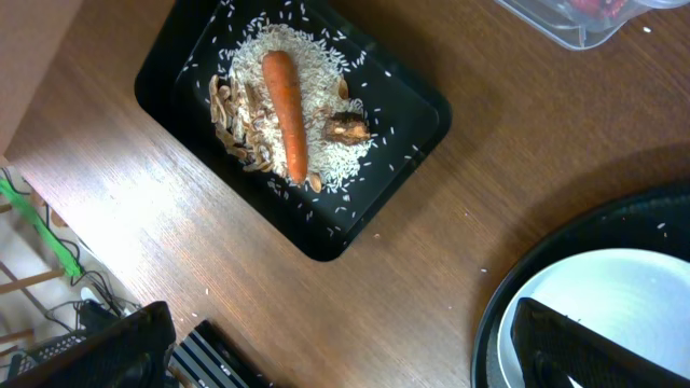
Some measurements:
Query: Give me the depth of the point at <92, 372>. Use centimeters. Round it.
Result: 7
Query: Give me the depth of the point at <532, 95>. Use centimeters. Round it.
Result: 30
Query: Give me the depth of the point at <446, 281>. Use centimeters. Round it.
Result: 34
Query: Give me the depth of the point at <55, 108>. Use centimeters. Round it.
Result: 43
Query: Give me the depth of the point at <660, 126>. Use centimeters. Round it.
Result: 28
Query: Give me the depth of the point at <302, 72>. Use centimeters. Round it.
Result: 33
